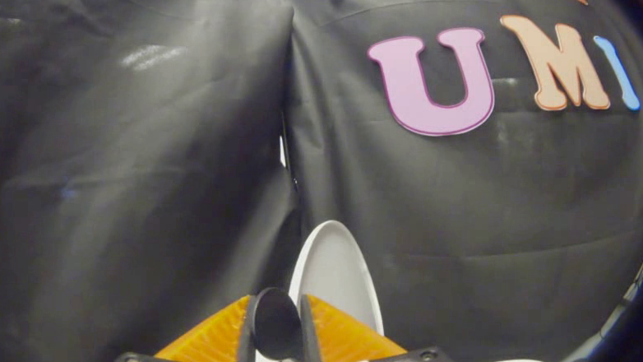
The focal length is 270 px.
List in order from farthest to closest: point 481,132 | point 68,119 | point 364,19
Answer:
point 364,19, point 481,132, point 68,119

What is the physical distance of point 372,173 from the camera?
0.566 meters

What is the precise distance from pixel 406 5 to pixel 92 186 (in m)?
0.850

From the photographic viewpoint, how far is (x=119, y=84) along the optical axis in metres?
0.298

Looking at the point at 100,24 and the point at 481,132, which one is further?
the point at 481,132

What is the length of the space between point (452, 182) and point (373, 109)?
0.255 m

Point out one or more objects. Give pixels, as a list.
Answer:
- white toilet lid (337, 270)
- round black knob (275, 326)

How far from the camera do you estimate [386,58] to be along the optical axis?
579 millimetres

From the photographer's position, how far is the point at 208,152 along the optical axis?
0.395m

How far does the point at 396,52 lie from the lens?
0.570m

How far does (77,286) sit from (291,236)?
15.86 inches

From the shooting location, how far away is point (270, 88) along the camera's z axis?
547mm

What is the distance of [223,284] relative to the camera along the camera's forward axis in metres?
0.365

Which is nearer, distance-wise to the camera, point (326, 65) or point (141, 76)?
point (141, 76)

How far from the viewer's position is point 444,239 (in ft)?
1.639

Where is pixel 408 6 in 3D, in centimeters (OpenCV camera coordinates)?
(26.7, -54.9, 55.3)

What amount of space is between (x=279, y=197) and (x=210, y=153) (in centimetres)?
17.8

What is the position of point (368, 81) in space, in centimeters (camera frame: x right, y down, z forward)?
(12.1, -27.2, 59.5)
